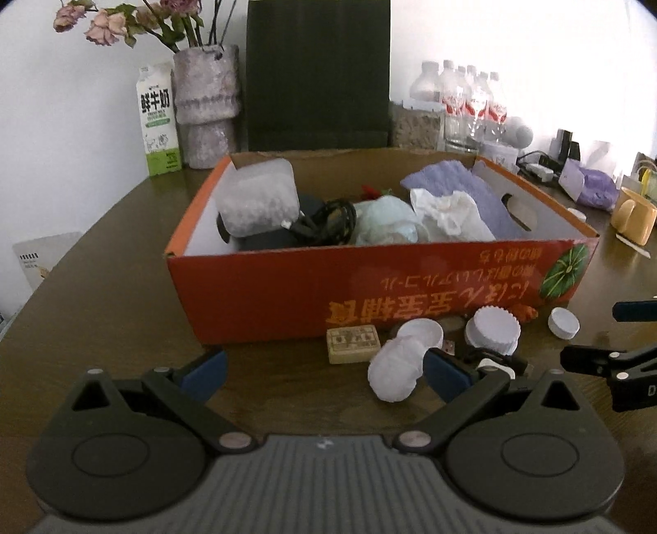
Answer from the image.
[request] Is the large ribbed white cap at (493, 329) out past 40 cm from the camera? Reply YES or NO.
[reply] NO
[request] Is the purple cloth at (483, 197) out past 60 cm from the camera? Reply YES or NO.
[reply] NO
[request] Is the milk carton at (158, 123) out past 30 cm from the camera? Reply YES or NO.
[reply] YES
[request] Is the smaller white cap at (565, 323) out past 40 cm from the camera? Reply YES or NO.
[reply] NO
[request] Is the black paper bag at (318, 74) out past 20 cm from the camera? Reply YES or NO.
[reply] YES
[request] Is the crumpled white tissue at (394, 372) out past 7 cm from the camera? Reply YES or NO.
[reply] YES
